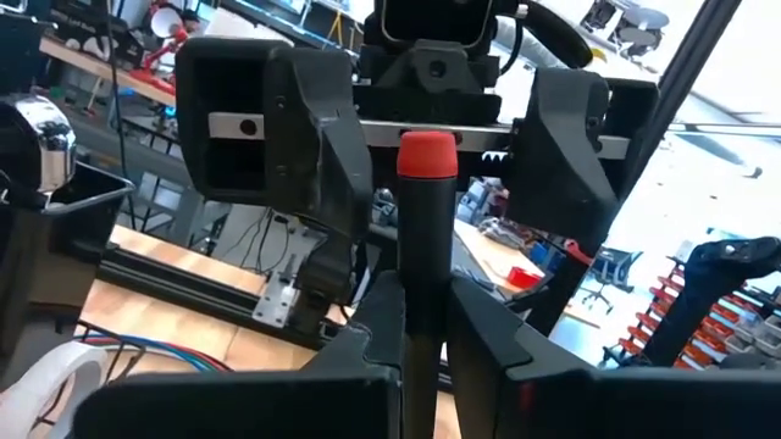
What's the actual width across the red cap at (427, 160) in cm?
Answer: 1.3
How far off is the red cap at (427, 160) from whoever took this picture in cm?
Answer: 9.1
